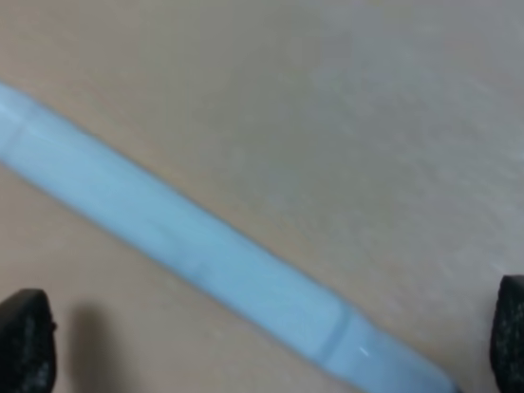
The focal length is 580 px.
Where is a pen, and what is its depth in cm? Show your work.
Pixel: (196, 250)
Edge pixels: (178, 272), (214, 217)
Size in pixels = sqrt((214 - 178)^2 + (272 - 217)^2) = 66 px
True size ≈ 1.4 cm
Depth = focal length * true size / size in pixels = 580 * 1.4 / 66 = 12.3 cm
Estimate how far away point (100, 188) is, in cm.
12.4
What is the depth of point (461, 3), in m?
0.144
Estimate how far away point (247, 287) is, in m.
0.129
